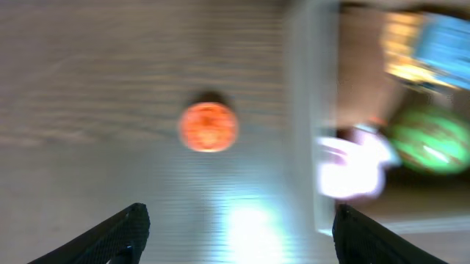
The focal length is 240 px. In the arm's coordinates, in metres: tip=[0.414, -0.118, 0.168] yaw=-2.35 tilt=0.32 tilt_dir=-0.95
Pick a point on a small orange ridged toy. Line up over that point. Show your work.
Small orange ridged toy: pixel (208, 123)
Spot straight below the gripper: (227, 144)
Error right in the image: about -0.020 m
Error up in the image: about 0.021 m
Image right, in the arm's axes = (cos(yaw), sin(yaw)) = (cos(-2.35), sin(-2.35)) = (-0.703, -0.711)
Image up, in the arm's axes = (-sin(yaw), cos(yaw)) = (0.711, -0.703)
Move = error right * image right + error up * image up = -0.020 * (-0.703, -0.711) + 0.021 * (0.711, -0.703) = (0.029, -0.001) m
New position = tip + move = (0.414, -0.118) + (0.029, -0.001) = (0.443, -0.119) m
Distance to move = sqrt(0.029^2 + (-0.001)^2) = 0.029 m
Lined up to begin with (within 0.02 m)? 0.029 >= 0.02, so no
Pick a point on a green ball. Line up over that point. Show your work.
Green ball: pixel (428, 132)
Spot straight below the gripper: (227, 144)
Error right in the image: about 0.188 m
Error up in the image: about 0.017 m
Image right, in the arm's axes = (cos(yaw), sin(yaw)) = (cos(-2.35), sin(-2.35)) = (-0.703, -0.711)
Image up, in the arm's axes = (-sin(yaw), cos(yaw)) = (0.711, -0.703)
Move = error right * image right + error up * image up = 0.188 * (-0.703, -0.711) + 0.017 * (0.711, -0.703) = (-0.120, -0.146) m
New position = tip + move = (0.414, -0.118) + (-0.120, -0.146) = (0.294, -0.264) m
Distance to move = sqrt((-0.120)^2 + (-0.146)^2) = 0.189 m
Lined up to begin with (within 0.02 m)? 0.189 >= 0.02, so no
